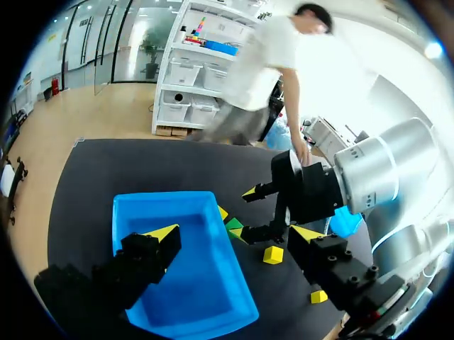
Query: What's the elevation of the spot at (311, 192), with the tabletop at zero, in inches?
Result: 7.0
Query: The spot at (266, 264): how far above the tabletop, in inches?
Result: 0.0
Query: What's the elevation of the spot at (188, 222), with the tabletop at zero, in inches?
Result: 0.0
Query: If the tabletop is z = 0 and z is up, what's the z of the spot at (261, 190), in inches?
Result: 2.7
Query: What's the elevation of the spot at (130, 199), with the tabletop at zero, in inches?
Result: 2.6
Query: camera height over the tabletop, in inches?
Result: 10.9
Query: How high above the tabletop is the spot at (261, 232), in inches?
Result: 3.7
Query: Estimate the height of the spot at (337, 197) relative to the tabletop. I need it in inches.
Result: 7.8
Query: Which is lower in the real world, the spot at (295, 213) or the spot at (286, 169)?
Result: spot at (295, 213)
